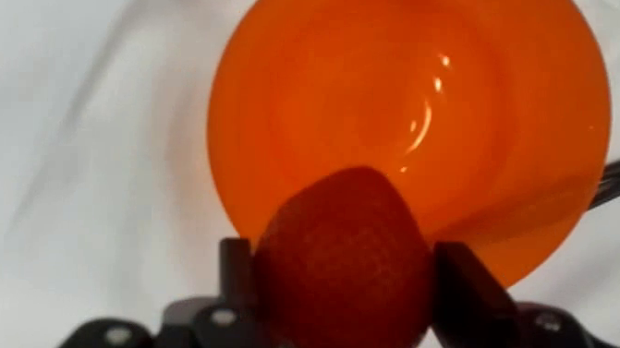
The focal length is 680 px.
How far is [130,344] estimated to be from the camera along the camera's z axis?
10.8cm

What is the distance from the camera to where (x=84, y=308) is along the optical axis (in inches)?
10.70

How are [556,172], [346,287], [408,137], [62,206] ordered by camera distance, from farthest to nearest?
[62,206] → [408,137] → [556,172] → [346,287]

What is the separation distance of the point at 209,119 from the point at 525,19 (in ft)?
0.322

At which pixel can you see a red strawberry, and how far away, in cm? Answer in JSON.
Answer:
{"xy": [346, 254], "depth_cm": 15.5}

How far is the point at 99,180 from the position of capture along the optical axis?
25.9 cm

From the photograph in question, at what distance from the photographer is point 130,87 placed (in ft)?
0.824

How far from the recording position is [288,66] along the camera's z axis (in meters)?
0.225

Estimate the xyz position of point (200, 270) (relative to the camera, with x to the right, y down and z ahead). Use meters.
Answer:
(-0.044, 0.039, 0.268)

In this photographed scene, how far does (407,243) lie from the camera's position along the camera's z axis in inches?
6.34

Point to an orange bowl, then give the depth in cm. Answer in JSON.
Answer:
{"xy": [401, 46], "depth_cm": 23.2}

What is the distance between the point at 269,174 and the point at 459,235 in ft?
0.212

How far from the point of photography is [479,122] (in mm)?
231

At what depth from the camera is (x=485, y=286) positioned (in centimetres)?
14.7

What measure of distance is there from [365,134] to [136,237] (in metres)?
0.100

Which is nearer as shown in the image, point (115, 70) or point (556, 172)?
point (556, 172)

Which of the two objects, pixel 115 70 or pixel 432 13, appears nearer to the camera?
pixel 432 13

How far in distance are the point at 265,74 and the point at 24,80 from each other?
0.100m

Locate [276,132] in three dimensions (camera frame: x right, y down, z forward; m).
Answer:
(-0.011, -0.014, 0.228)
